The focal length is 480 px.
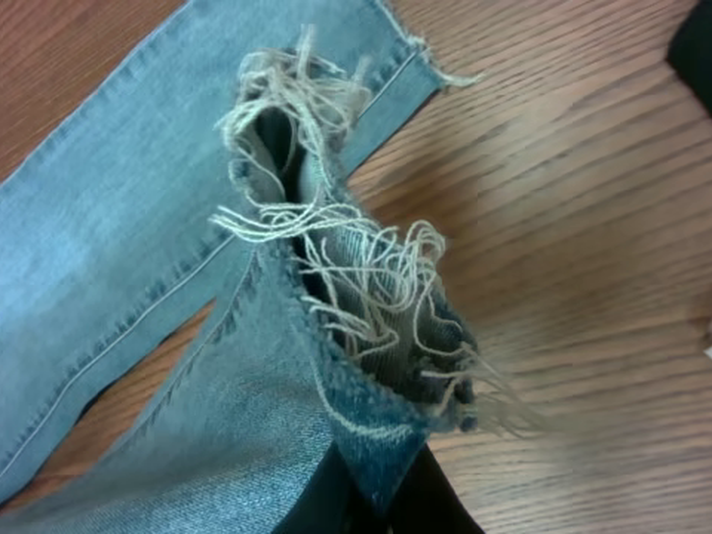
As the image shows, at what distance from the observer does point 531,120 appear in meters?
0.241

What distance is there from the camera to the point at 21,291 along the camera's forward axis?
0.386m

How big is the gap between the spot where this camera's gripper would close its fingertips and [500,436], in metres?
0.202

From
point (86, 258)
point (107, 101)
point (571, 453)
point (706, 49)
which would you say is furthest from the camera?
point (86, 258)

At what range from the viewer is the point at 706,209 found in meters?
0.219

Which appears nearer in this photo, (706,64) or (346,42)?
(706,64)

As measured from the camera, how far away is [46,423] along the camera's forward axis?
398 mm

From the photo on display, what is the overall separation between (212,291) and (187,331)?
0.036 m

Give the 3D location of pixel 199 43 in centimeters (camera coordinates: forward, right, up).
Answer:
(30.1, -9.7, 13.9)

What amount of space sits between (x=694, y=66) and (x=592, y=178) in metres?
0.064

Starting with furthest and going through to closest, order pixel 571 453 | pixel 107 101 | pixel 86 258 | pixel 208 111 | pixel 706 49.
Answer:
pixel 86 258
pixel 107 101
pixel 208 111
pixel 571 453
pixel 706 49

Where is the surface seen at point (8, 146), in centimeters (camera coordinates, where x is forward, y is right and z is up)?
(37.1, -26.1, 9.1)

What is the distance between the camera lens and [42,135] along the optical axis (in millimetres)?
358

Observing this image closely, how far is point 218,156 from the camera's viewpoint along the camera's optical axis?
309 millimetres

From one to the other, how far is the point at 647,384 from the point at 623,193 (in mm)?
99

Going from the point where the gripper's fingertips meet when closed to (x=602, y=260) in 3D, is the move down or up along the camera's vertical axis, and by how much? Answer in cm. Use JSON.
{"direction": "up", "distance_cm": 3.8}

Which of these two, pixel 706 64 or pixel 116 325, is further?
pixel 116 325

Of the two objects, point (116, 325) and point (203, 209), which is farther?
point (116, 325)

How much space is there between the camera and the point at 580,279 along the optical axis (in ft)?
0.800

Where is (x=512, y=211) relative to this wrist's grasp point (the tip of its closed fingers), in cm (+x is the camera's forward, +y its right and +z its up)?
(15.6, 7.9, 6.4)

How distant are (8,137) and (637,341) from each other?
0.445 meters

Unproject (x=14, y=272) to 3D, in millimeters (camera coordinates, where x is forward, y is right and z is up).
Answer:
(387, -267, -4)

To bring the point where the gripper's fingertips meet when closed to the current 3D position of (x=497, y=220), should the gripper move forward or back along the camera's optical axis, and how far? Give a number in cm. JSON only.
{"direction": "forward", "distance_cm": 15.9}

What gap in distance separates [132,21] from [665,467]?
41.1 cm

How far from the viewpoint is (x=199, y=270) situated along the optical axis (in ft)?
1.073

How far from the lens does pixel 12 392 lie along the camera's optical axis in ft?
1.326

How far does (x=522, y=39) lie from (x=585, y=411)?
0.197 metres
